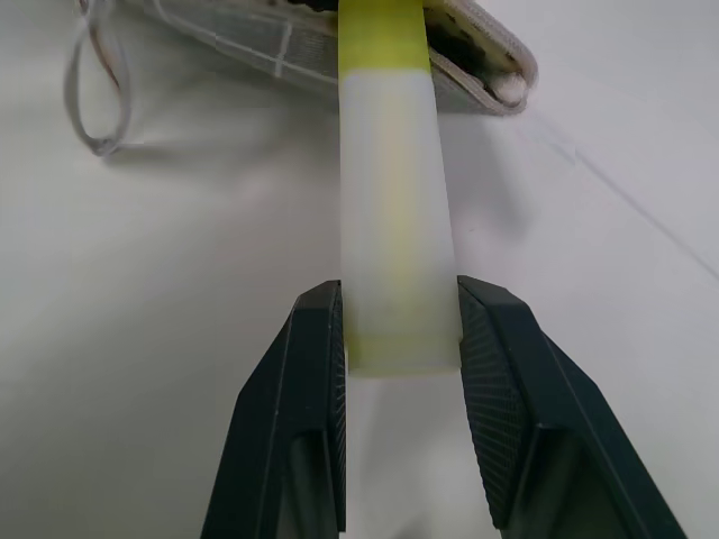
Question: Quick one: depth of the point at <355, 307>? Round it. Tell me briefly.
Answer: Roughly 9 centimeters.

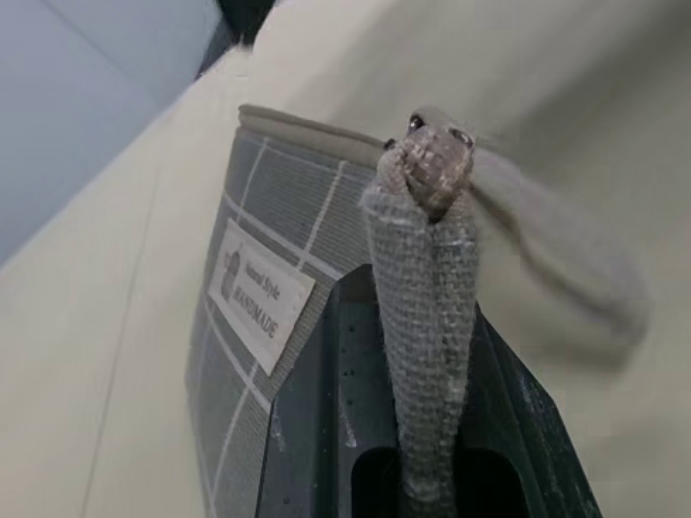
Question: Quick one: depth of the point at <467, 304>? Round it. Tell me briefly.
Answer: Roughly 6 centimeters.

